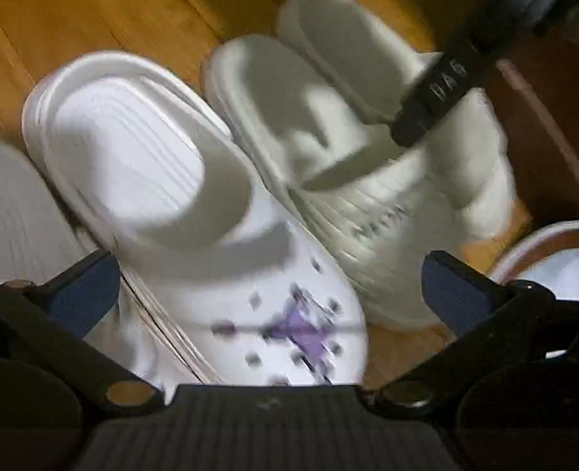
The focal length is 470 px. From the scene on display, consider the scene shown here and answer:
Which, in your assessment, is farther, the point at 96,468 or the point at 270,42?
the point at 270,42

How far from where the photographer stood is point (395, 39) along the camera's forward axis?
1.170ft

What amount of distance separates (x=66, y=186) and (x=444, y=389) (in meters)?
0.21

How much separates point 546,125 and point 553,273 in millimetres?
131

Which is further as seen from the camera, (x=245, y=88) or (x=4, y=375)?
(x=245, y=88)

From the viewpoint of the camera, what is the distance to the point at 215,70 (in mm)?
299

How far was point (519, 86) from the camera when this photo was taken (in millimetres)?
346

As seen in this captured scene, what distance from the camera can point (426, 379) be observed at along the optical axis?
70 millimetres

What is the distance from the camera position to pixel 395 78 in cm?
34.6

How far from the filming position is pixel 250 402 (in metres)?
0.06

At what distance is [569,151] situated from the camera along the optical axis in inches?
13.84

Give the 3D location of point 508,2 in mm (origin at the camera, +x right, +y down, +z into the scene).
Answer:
(87, -86, 153)

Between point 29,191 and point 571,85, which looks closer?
point 29,191

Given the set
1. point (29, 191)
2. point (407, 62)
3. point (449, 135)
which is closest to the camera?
point (29, 191)

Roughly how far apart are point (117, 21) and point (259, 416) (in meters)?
0.33

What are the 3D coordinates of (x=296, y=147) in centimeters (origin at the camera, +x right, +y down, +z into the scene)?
(0.4, -5.7, 30.3)

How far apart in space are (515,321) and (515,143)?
0.36 metres

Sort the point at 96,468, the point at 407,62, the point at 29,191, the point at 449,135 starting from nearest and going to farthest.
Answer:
the point at 96,468
the point at 29,191
the point at 449,135
the point at 407,62

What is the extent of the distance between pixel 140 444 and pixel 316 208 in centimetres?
24.0

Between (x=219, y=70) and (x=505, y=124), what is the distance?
0.25 metres

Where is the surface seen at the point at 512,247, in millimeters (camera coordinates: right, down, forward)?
(210, 18, 416)

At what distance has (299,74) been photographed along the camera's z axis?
320 millimetres

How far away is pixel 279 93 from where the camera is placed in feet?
1.01
